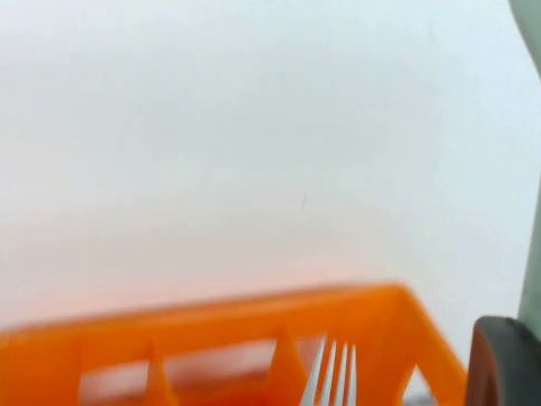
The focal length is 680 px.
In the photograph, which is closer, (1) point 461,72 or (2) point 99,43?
(2) point 99,43

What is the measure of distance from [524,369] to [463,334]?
0.386 m

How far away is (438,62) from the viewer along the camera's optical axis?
1.029ft

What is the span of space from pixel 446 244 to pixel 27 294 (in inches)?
8.98

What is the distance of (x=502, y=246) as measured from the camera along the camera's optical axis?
0.416 meters

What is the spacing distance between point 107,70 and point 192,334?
0.140 metres

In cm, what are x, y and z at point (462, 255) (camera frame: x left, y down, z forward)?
(-11.6, 3.2, 40.7)

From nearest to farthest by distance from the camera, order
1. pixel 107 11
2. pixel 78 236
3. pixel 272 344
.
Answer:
pixel 107 11 < pixel 78 236 < pixel 272 344

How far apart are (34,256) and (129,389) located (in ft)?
0.296

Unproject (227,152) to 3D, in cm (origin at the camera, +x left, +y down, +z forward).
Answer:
(1.9, -2.2, 30.4)

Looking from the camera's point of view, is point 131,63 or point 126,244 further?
point 126,244

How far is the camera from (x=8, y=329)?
325 millimetres

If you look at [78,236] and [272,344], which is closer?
[78,236]

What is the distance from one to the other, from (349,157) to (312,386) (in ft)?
0.358

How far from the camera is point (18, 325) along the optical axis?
325mm

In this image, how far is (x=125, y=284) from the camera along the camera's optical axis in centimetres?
33.1

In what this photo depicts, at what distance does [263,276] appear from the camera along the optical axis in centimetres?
36.0

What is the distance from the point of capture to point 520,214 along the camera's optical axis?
1.321ft

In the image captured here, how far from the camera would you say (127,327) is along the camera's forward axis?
0.323 m

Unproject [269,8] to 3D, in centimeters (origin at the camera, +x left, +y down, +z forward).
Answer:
(0.0, -7.7, 26.9)

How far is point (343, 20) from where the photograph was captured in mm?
284

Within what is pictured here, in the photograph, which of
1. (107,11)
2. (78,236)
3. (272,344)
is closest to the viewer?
(107,11)

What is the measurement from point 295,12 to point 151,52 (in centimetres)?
6.0
